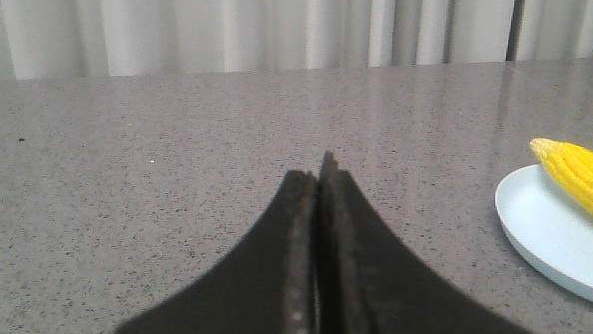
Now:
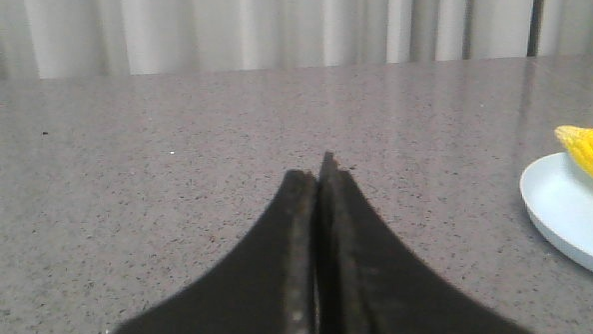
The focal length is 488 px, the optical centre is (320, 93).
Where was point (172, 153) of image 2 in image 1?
[152, 162]
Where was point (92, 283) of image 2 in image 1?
[71, 303]
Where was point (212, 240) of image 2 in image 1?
[192, 255]
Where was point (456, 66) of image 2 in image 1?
[437, 71]
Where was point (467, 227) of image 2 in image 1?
[443, 241]
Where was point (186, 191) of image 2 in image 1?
[166, 203]
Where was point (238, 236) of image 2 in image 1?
[218, 251]
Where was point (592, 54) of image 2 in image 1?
[568, 59]
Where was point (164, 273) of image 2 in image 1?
[143, 291]
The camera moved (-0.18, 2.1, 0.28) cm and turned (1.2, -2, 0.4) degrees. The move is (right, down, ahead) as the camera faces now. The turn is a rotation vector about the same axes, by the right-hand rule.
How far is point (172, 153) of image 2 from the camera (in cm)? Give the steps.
Match in image 1: (152, 162)
Lens distortion: small
Corrected for the turn = (152, 162) rotated by (-1.2, 2, -0.4) degrees = (171, 173)
Shift in y = 173 - 153 = 20 px
Pixels from centre = 173 - 93 = 80 px
Depth = (focal length * move down - pixels from centre * move ahead) / shift = (488 * 2.1 - 80 * 0.28) / 20 = (1024.8 - 22.4) / 20 = 1002.4 / 20 = 50.1 cm
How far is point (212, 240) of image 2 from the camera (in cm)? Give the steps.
Match in image 1: (192, 255)
Lens distortion: small
Corrected for the turn = (192, 255) rotated by (-1.2, 2, -0.4) degrees = (210, 266)
Shift in y = 266 - 240 = 26 px
Pixels from centre = 266 - 93 = 173 px
Depth = (focal length * move down - pixels from centre * move ahead) / shift = (488 * 2.1 - 173 * 0.28) / 26 = (1024.8 - 48.44) / 26 = 976.36 / 26 = 37.6 cm
